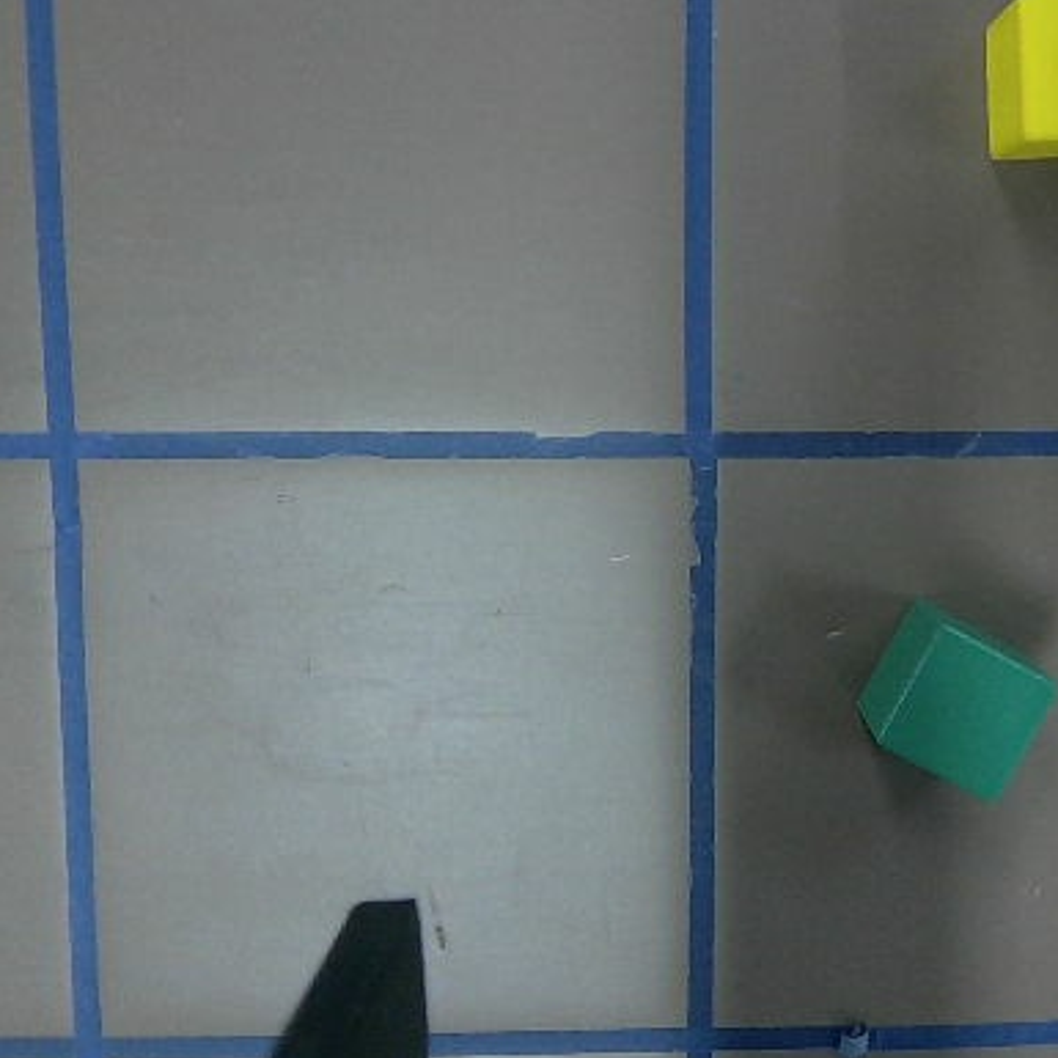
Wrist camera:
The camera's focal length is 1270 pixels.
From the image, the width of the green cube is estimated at 2.5 inches.
